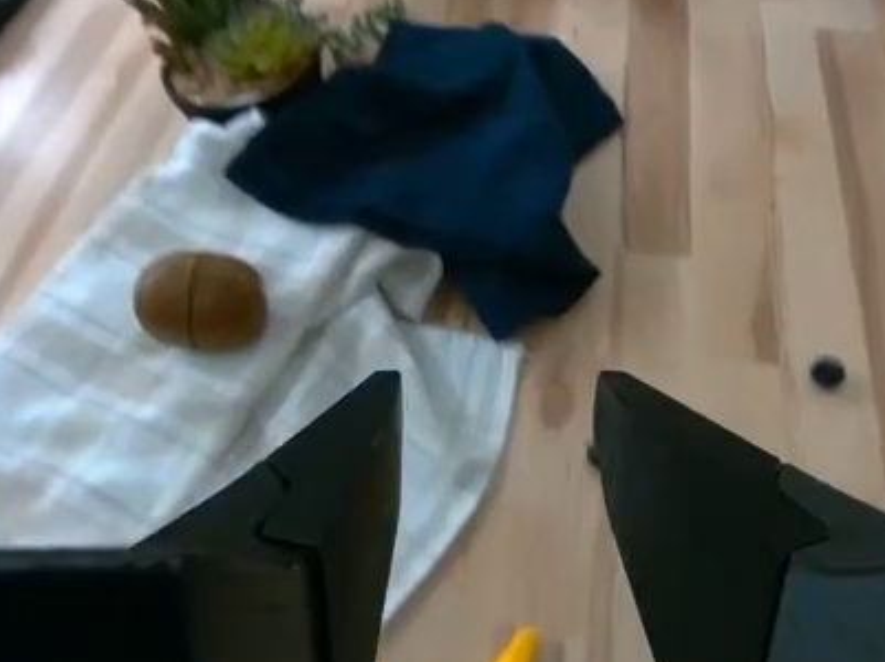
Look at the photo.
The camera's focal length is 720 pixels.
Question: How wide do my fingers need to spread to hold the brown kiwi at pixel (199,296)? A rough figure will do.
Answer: Maybe 7 centimetres.

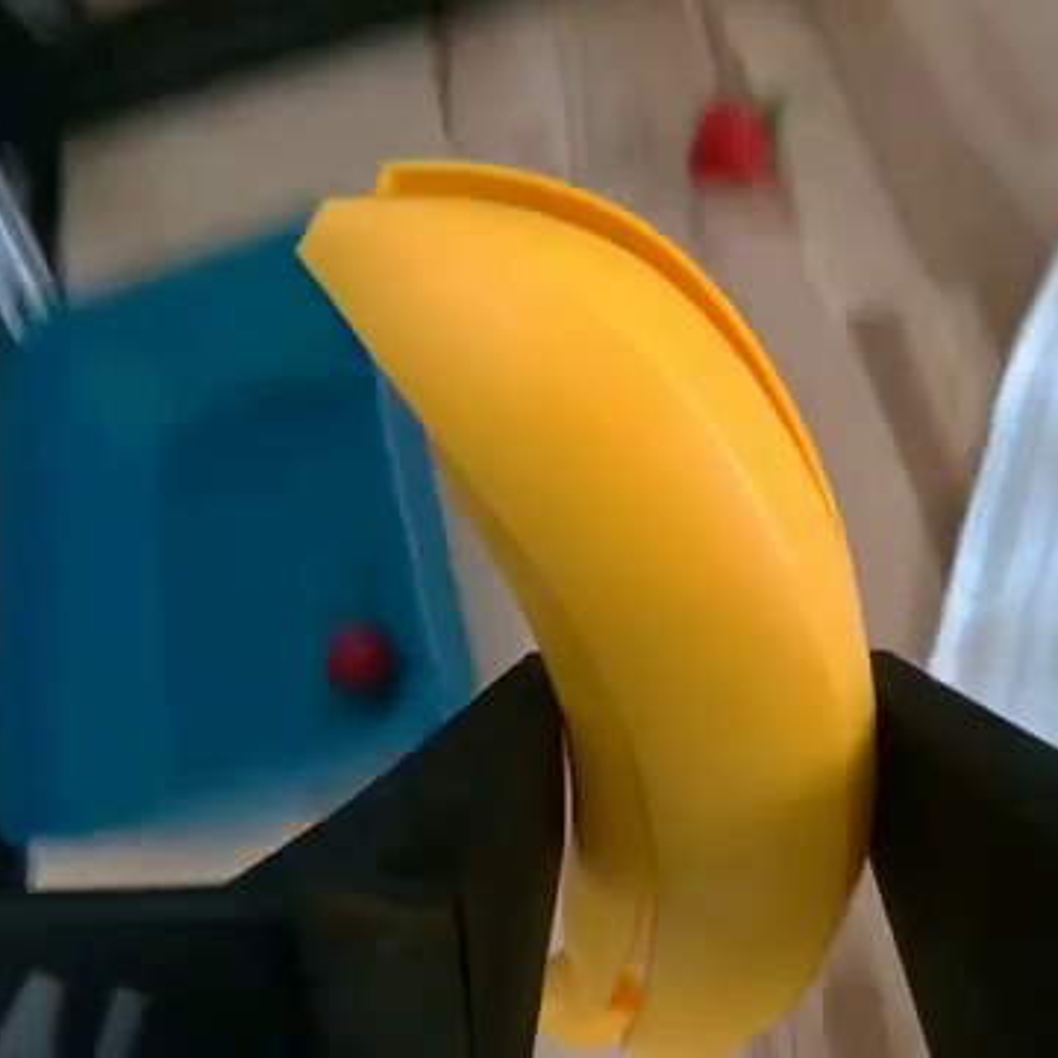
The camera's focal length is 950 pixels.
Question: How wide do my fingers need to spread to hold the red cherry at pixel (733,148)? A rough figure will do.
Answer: Maybe 3 centimetres.

